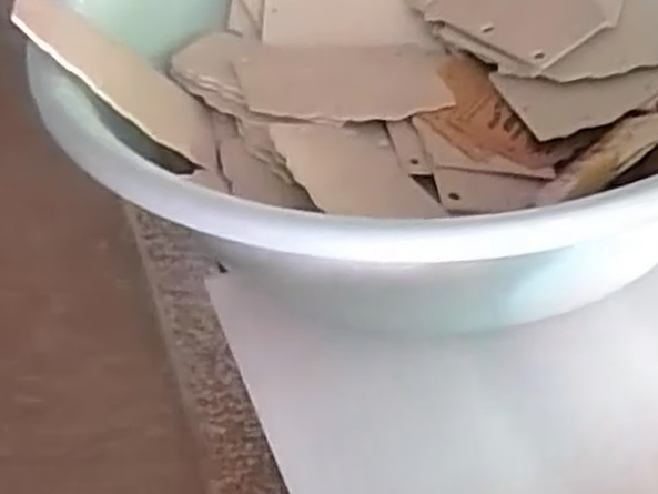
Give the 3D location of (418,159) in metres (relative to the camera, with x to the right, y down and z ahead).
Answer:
(0.037, -0.034, 0.355)

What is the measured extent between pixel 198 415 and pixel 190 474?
9.9cm

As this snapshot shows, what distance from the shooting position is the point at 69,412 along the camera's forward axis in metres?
1.302

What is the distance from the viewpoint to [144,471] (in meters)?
1.186

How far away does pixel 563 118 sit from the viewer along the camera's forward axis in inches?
14.37

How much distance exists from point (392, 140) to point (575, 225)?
0.139m

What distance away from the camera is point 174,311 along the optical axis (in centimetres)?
138.1

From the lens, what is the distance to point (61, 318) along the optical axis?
138.4cm

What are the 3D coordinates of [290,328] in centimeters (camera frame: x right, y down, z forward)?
(-1.4, 3.2, 33.6)

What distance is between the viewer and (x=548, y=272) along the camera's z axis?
10.76 inches

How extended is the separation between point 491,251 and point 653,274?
0.382ft

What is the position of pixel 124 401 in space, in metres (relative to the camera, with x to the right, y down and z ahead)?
(-0.295, 0.229, 1.294)

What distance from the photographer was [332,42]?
415 millimetres

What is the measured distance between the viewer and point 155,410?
1.266 metres

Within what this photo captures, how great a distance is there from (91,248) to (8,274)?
16.8cm

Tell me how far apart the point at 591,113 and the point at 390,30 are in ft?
0.354

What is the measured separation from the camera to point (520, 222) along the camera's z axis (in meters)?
0.237
